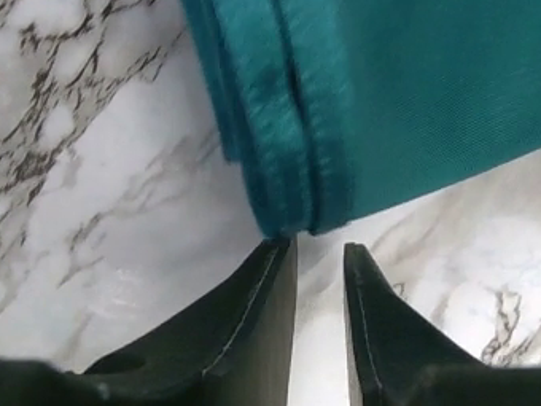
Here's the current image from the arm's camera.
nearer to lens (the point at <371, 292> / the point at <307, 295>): The point at <371, 292>.
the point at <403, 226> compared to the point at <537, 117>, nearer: The point at <537, 117>.
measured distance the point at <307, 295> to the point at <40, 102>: 3 inches.
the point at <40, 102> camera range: 5 inches.
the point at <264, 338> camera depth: 4 inches.
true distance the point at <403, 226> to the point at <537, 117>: 2 inches.
